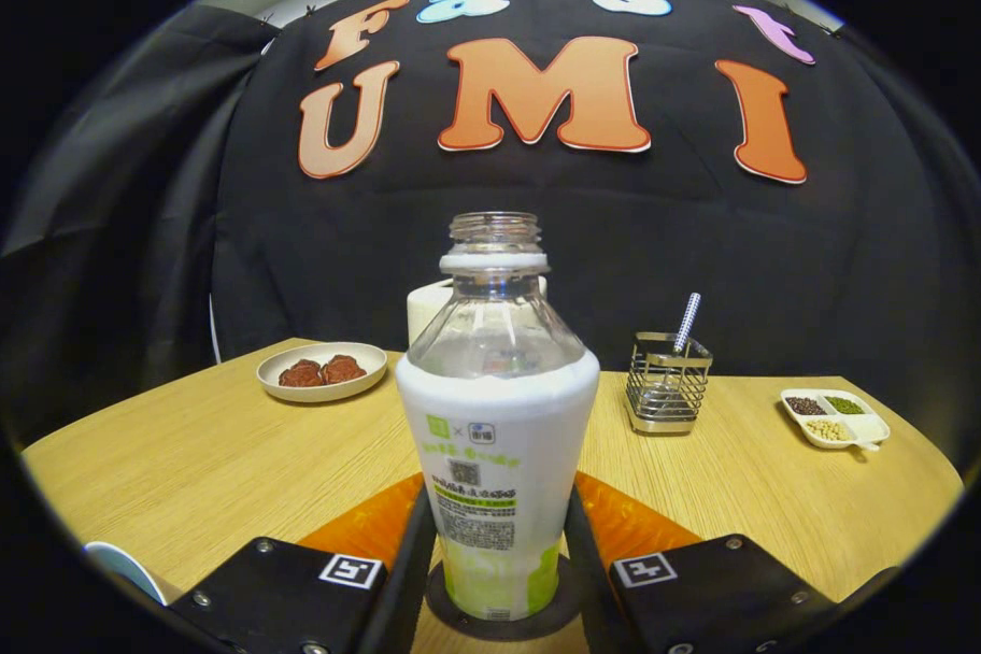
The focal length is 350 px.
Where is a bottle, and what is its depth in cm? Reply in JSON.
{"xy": [495, 368], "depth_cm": 8.3}
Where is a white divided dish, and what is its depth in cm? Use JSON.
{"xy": [351, 386], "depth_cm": 36.6}
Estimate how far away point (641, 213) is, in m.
0.461
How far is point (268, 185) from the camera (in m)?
0.654
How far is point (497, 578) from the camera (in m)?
0.103
